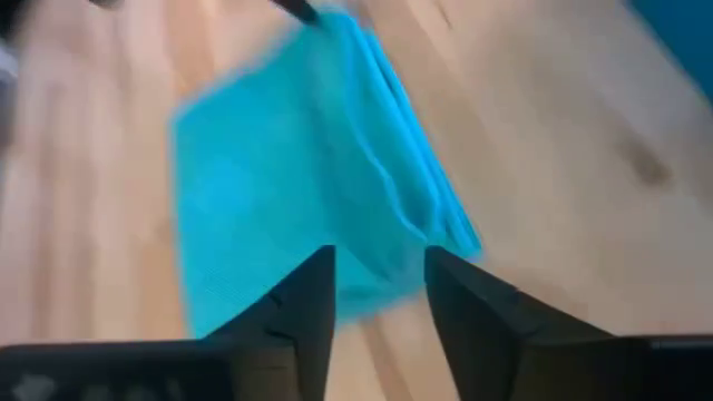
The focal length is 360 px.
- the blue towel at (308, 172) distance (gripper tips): 9 cm.
